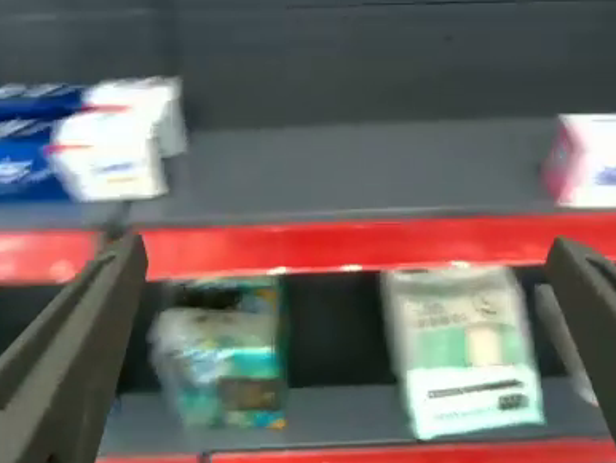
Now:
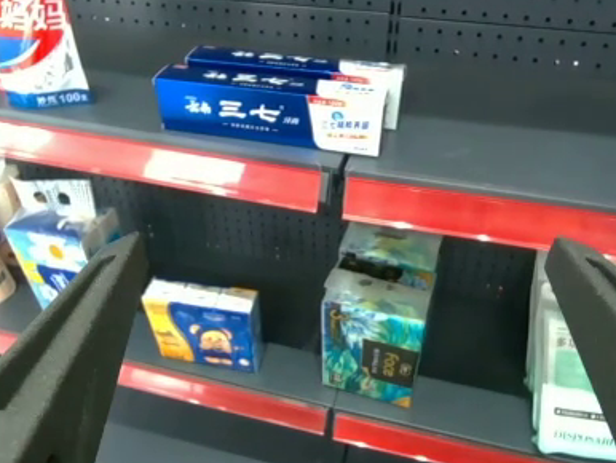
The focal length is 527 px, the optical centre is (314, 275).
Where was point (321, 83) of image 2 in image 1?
[64, 124]
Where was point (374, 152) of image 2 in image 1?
[153, 192]
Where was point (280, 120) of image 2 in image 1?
[19, 178]
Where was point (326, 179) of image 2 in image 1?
[101, 238]
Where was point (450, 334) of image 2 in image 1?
[315, 332]
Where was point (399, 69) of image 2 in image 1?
[166, 85]
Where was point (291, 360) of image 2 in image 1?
[149, 407]
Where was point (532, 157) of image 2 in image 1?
[335, 163]
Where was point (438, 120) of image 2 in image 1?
[230, 133]
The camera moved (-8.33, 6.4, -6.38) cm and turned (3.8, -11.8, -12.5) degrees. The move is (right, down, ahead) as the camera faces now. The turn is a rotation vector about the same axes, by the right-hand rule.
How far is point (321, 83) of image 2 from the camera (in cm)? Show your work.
Match in image 1: (64, 124)
Lens distortion: small
With the camera's turn undone = (64, 124) rotated by (-3.8, 11.8, 12.5) degrees = (220, 135)
Shift in x = 220 − 321 = -101 px
Pixels from centre = 220 − 314 = -94 px
Depth = (focal length × move right − pixels from centre × move ahead) / shift = (527 × (-8.33) − (-94) × (-6.38)) / (-101) = (-4389.91 − 599.72) / (-101) = -4989.63 / (-101) = 49.4 cm
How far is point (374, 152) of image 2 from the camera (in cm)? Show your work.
Match in image 1: (153, 192)
Lens distortion: small
With the camera's turn undone = (153, 192) rotated by (-3.8, 11.8, 12.5) degrees = (283, 210)
Shift in x = 283 − 374 = -91 px
Pixels from centre = 283 − 314 = -31 px
Depth = (focal length × move right − pixels from centre × move ahead) / shift = (527 × (-8.33) − (-31) × (-6.38)) / (-91) = (-4389.91 − 197.78) / (-91) = -4587.69 / (-91) = 50.4 cm
